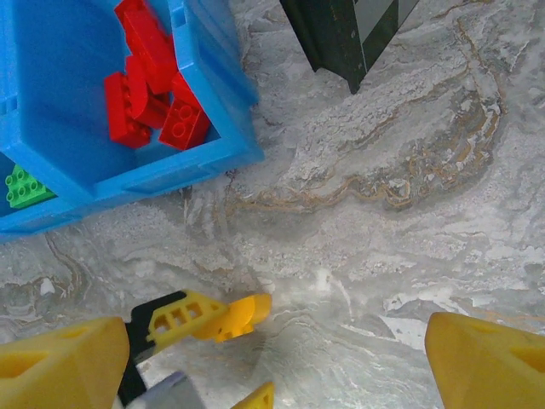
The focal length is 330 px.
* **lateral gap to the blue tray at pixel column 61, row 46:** 0.181 meters left
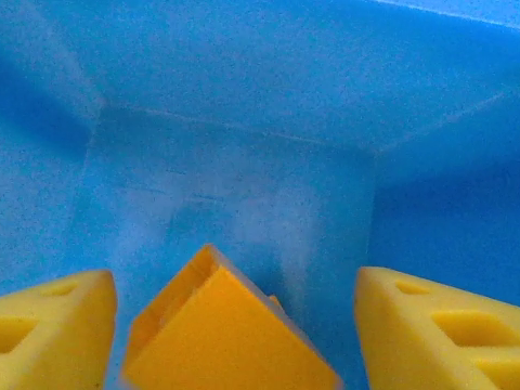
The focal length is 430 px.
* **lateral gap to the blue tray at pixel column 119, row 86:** 0.042 meters left
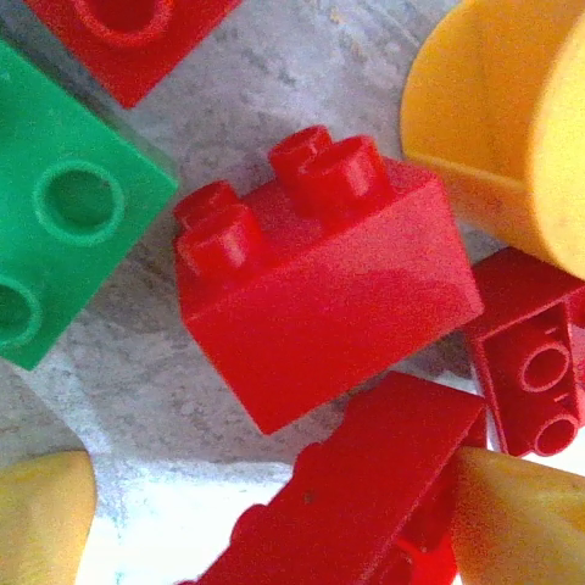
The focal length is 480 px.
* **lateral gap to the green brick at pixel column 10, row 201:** 0.029 meters left
